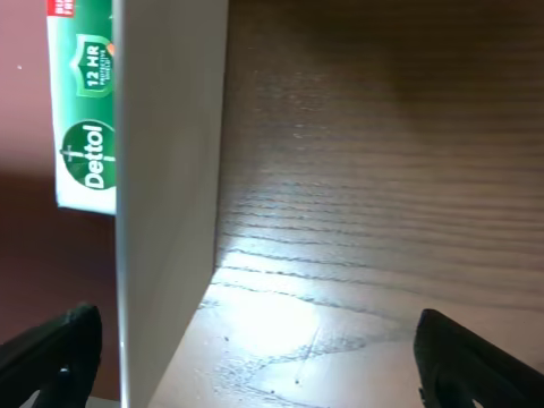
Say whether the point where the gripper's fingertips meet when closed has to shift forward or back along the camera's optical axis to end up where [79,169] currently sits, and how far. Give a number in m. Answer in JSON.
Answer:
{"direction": "forward", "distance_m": 0.034}

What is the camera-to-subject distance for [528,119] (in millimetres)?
150

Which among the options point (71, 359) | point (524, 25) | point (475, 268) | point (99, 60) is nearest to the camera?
point (71, 359)

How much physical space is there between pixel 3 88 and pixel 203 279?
128 mm

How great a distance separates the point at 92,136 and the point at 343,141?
0.10 meters

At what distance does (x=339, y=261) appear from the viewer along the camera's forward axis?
0.17m

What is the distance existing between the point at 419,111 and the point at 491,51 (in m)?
0.03

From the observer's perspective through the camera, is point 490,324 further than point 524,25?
Yes

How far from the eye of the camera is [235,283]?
184 millimetres

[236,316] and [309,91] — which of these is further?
[236,316]

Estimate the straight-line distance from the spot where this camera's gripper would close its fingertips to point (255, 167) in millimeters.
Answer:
88

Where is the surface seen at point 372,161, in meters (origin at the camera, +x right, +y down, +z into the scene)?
(0.043, -0.018, 0.161)

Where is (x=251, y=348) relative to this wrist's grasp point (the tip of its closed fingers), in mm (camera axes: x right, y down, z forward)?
(-6, 42, 99)

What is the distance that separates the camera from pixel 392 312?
0.18 metres

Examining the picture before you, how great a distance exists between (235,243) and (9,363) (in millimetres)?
117

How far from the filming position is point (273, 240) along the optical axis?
175 millimetres

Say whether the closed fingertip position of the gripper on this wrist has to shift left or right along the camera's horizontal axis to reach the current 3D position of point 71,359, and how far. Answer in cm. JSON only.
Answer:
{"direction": "left", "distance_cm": 4.1}

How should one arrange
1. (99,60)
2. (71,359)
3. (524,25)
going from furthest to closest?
(524,25), (99,60), (71,359)

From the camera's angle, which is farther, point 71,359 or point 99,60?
point 99,60

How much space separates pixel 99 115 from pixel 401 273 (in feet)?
0.47

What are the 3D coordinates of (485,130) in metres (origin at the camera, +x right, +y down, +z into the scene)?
(0.087, -0.030, 0.153)

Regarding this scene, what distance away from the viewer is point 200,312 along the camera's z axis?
19.0 cm

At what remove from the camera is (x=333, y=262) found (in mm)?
176

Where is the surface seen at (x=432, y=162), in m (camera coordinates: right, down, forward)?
(0.068, -0.018, 0.159)

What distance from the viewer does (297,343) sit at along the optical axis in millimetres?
191

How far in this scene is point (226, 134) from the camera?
16.3 centimetres

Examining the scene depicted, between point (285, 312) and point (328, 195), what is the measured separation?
0.06 metres
